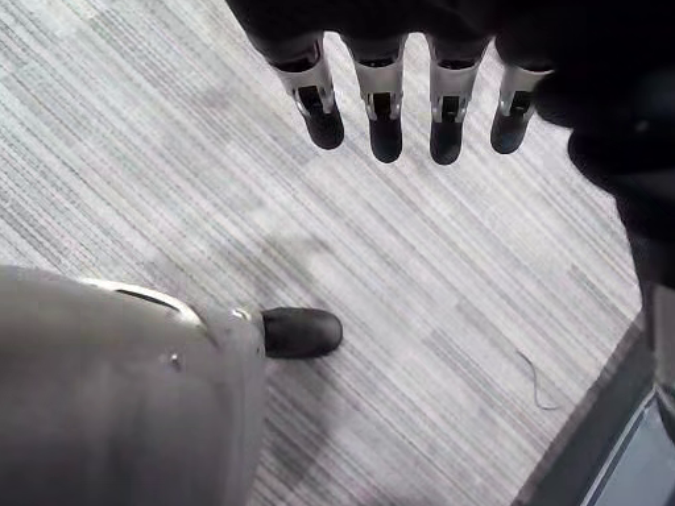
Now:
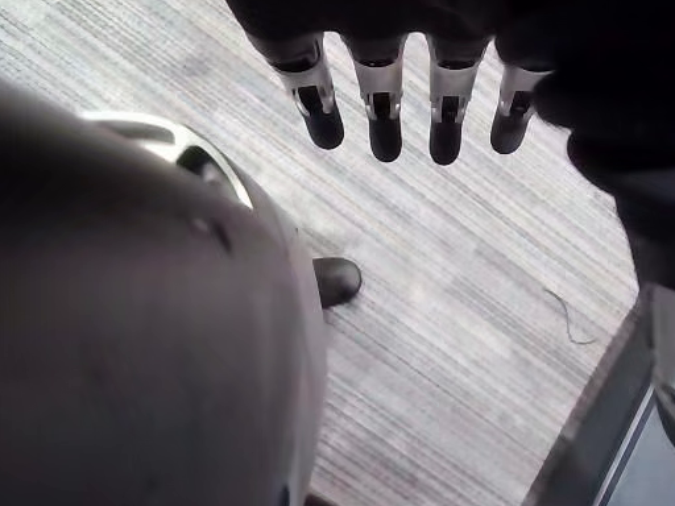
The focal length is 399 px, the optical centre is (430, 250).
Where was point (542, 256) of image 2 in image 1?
[519, 319]
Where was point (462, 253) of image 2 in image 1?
[443, 307]
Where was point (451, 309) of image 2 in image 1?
[427, 360]
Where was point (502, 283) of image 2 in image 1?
[479, 341]
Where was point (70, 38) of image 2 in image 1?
[97, 55]
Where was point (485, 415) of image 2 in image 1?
[446, 471]
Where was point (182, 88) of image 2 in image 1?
[199, 118]
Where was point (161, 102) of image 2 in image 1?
[177, 128]
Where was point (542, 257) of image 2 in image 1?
[519, 320]
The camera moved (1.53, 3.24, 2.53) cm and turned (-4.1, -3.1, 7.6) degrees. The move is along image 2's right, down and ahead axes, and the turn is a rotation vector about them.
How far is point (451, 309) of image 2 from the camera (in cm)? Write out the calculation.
Same point in image 1: (427, 360)
Lens distortion: small
Without the rotation = (427, 360) rotated by (4.1, 3.1, -7.6) degrees = (461, 328)
Shift in y = 328 − 309 = 19 px
Pixels from centre = 328 − 250 = 78 px
Depth = (focal length × move down − pixels from centre × move ahead) / shift = (399 × 3.24 − 78 × 2.53) / 19 = (1292.76 − 197.34) / 19 = 1095.42 / 19 = 57.7 cm
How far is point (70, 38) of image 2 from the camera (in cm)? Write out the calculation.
Same point in image 1: (97, 55)
Lens distortion: small
Without the rotation = (97, 55) rotated by (4.1, 3.1, -7.6) degrees = (98, 73)
Shift in y = 73 − 38 = 35 px
Pixels from centre = 73 − 250 = -177 px
Depth = (focal length × move down − pixels from centre × move ahead) / shift = (399 × 3.24 − (-177) × 2.53) / 35 = (1292.76 − (-447.81)) / 35 = 1740.57 / 35 = 49.7 cm
